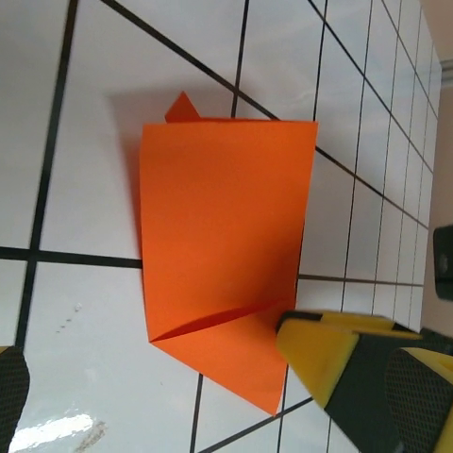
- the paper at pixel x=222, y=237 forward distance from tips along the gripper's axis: 0.089 m
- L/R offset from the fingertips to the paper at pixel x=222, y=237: 0.008 m right
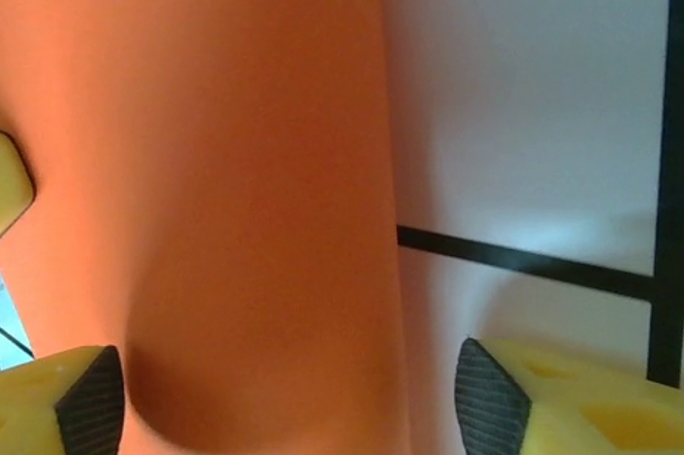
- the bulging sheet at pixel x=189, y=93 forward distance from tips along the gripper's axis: 0.020 m
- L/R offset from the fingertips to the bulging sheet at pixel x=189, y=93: 0.016 m left
